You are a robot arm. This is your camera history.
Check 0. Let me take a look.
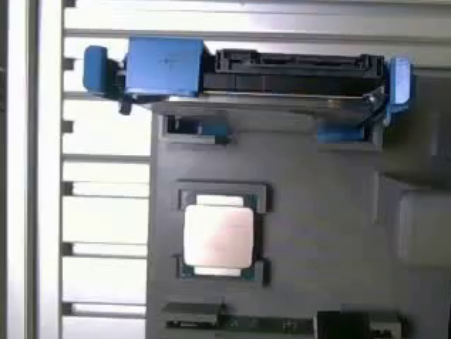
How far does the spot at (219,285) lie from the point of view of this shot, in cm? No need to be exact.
The spot at (219,285) sits about 36cm away.
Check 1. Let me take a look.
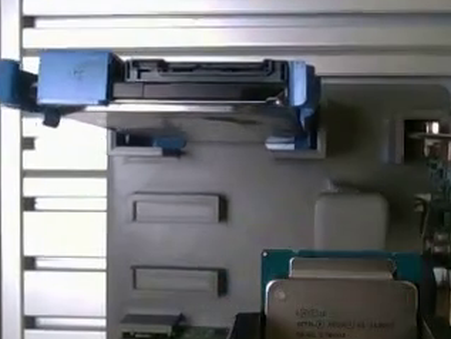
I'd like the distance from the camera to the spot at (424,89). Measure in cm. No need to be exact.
Close to 34cm.
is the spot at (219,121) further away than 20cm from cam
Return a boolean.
True
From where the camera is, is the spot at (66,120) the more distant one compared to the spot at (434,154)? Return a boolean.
True
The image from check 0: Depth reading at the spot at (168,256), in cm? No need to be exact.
The camera is 36cm from the spot at (168,256).
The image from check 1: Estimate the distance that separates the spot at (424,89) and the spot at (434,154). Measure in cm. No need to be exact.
Straight line: 7cm.
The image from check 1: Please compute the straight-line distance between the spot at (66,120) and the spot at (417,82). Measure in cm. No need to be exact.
approx 23cm
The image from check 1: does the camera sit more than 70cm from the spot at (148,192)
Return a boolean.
False
